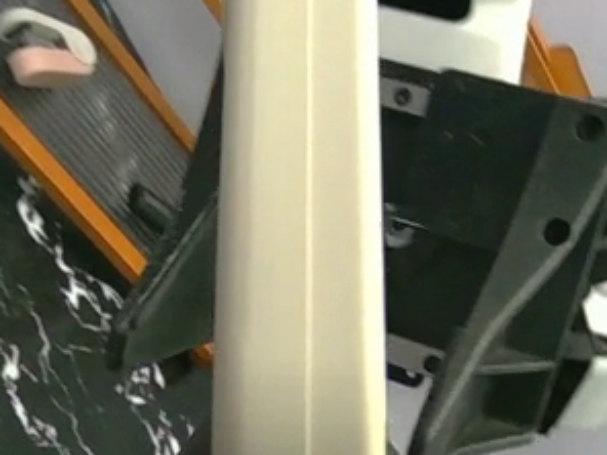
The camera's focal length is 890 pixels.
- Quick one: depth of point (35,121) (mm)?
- ~556 mm
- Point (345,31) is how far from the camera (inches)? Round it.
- ~3 in
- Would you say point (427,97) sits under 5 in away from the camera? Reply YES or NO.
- NO
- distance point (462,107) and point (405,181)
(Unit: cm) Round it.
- ~3 cm
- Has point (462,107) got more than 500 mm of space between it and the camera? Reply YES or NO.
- NO
